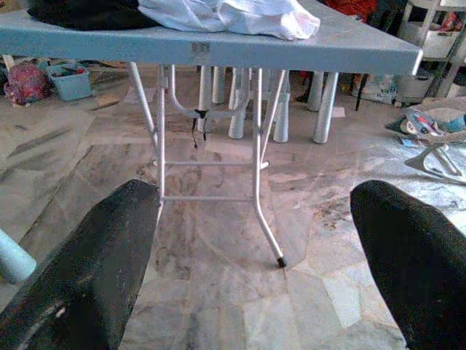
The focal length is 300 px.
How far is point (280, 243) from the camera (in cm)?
106.2
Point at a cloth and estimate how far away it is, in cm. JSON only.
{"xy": [280, 18], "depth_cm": 46.9}
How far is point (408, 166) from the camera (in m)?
1.470
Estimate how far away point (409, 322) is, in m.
0.073
